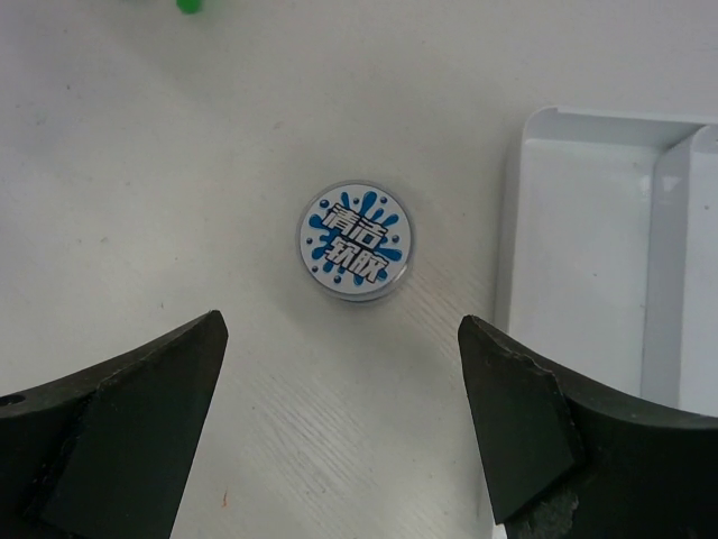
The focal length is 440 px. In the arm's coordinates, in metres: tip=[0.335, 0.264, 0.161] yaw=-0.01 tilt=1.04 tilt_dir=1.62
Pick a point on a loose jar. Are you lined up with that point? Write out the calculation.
Loose jar: at (355, 240)
Spot straight below the gripper: (369, 334)
Offset right in the picture ≈ -0.003 m
Offset up in the picture ≈ 0.047 m
Picture right, in the arm's axes = (cos(yaw), sin(yaw)) = (cos(-0.01), sin(-0.01)) = (1.000, -0.010)
Picture up, in the arm's axes = (-sin(yaw), cos(yaw)) = (0.010, 1.000)
Move = offset right × picture right + offset up × picture up = -0.003 × (1.000, -0.010) + 0.047 × (0.010, 1.000) = (-0.003, 0.047) m
Target = tip + move = (0.335, 0.264) + (-0.003, 0.047) = (0.332, 0.311) m
Distance to move = √((-0.003)² + 0.047²) = 0.047 m
Lined up (within 0.02 m)? 0.047 ≥ 0.02, so no
